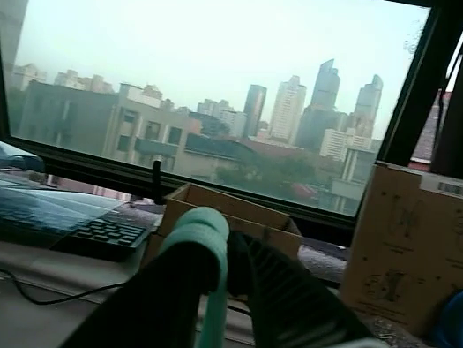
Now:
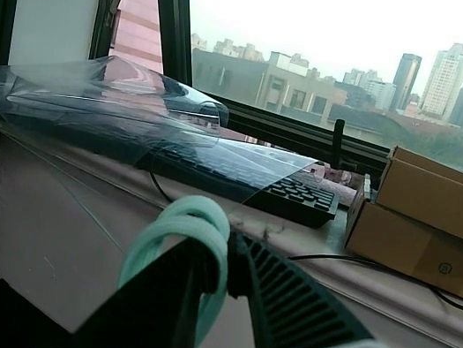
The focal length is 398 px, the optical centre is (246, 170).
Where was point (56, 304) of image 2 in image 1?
out of view
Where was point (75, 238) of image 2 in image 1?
out of view
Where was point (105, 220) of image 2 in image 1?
out of view
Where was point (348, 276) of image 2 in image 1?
hidden
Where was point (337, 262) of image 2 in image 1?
hidden
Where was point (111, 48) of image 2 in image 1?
out of view
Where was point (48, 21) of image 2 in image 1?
out of view
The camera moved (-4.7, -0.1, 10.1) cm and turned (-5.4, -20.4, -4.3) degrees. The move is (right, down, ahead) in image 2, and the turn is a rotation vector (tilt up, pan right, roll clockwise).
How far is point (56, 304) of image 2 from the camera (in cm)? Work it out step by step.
Match in image 1: out of view, so can't triangulate
Depth ≈ 51.1 cm
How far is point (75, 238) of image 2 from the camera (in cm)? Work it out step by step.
Match in image 1: out of view, so can't triangulate
Depth ≈ 47.9 cm
